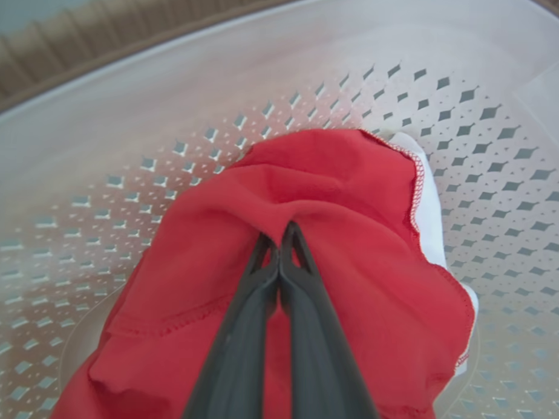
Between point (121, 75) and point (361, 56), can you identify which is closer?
point (121, 75)

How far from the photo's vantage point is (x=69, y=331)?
0.160 m

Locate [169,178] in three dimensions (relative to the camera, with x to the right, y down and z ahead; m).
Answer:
(-0.047, -0.013, 0.125)

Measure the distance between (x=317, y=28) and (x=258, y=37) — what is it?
2.3 centimetres

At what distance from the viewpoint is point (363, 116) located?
154 mm

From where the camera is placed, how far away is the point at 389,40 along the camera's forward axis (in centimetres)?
11.7

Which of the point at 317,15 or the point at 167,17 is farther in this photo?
the point at 317,15

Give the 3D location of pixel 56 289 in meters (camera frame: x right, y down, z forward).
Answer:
(-0.108, 0.039, 0.136)

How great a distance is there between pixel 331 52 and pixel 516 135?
96 mm

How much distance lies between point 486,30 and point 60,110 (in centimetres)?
15.0

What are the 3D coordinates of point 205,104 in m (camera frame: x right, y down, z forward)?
(-0.026, -0.037, 0.103)

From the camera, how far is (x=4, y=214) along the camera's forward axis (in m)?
0.086

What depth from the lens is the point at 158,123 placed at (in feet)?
0.320

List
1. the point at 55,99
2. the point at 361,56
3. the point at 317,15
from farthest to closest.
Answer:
the point at 361,56 > the point at 317,15 > the point at 55,99

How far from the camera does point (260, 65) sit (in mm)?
103

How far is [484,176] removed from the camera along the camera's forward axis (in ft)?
0.507

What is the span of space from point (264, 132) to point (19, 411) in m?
0.173

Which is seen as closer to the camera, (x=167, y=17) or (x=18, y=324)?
(x=167, y=17)

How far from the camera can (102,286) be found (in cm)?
16.3

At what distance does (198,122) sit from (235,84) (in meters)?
0.019

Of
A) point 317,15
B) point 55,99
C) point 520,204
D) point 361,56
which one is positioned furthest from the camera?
point 520,204

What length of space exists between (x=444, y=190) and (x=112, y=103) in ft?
0.573

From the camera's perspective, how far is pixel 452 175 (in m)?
0.167
